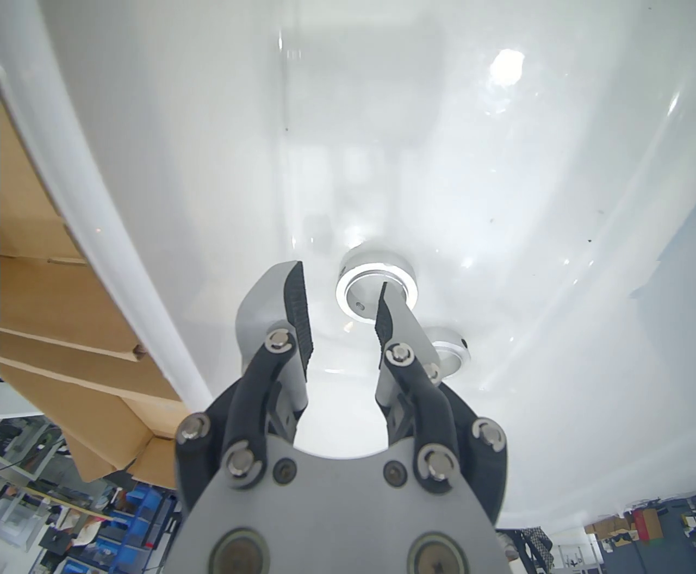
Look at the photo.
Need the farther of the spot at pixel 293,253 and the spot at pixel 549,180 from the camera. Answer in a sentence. The spot at pixel 293,253 is deeper.
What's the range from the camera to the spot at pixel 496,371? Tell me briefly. Around 0.209 metres.
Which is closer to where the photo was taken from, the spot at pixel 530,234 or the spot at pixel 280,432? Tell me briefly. Going with the spot at pixel 280,432.
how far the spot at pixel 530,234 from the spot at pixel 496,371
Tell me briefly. Just about 0.124 metres.
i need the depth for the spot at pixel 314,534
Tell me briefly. 0.049 metres from the camera.
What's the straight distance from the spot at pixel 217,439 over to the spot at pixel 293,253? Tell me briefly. ~0.112 metres
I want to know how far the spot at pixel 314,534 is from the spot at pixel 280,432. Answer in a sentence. I'd say 0.030 metres.
